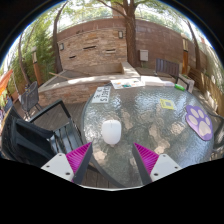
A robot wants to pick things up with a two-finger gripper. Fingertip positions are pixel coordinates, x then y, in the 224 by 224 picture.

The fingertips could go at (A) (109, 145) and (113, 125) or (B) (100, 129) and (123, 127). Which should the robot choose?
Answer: B

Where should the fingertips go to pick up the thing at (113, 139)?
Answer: [[99, 133], [124, 132]]

